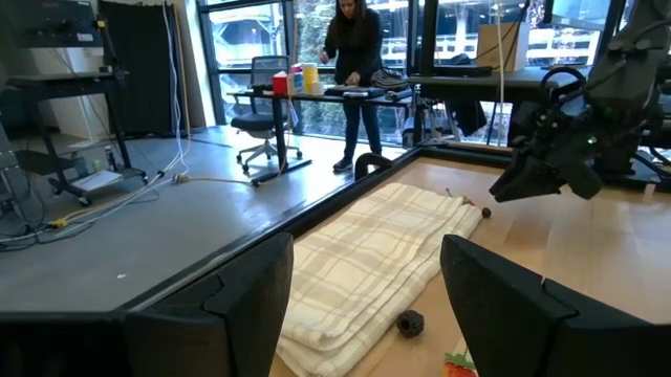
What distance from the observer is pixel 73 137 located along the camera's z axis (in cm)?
387.8

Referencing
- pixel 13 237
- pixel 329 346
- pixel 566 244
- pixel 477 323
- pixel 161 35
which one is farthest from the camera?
pixel 161 35

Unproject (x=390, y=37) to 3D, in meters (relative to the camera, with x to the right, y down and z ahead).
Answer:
(0.533, -1.590, 3.468)

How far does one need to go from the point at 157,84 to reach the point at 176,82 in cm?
21.8

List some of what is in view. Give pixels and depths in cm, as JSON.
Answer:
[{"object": "checked cloth", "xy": [367, 263], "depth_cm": 35.3}]

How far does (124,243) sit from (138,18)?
2.631 meters

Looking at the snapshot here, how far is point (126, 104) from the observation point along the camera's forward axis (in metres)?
3.731

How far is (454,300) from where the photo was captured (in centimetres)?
9.6

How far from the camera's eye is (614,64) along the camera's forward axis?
0.385m

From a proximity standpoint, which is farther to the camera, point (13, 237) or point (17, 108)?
point (17, 108)

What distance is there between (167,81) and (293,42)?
1.456 meters

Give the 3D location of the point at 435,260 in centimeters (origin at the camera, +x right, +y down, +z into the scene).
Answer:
(10.5, 7.4, 36.6)

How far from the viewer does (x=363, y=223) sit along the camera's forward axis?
41.7 centimetres

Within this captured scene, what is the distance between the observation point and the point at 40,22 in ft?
8.214

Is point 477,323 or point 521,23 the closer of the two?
point 477,323

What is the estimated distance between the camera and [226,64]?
4316 millimetres

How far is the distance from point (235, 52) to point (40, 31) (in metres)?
2.017

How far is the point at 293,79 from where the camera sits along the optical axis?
99.41 inches
